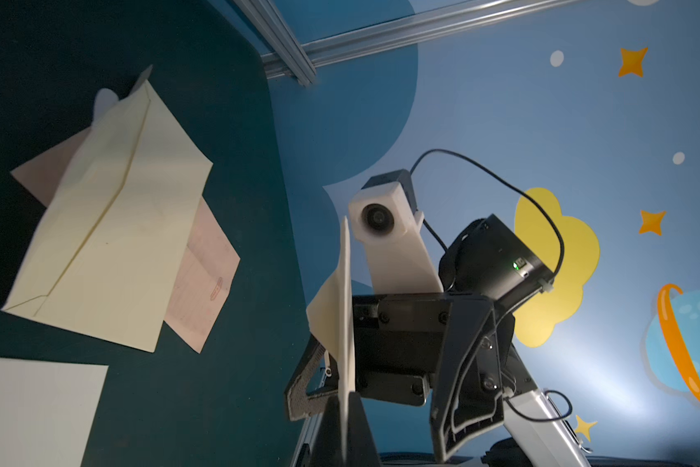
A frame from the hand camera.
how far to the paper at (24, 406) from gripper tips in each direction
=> left by 0.18 meters; down by 0.06 meters; forward by 0.04 meters
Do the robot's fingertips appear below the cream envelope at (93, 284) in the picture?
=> yes
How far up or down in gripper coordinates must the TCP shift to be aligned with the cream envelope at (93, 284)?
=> down by 0.03 meters
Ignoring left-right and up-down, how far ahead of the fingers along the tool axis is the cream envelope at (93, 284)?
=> approx. 0.11 meters
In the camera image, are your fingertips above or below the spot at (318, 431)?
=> above
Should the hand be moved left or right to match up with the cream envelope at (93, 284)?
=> left
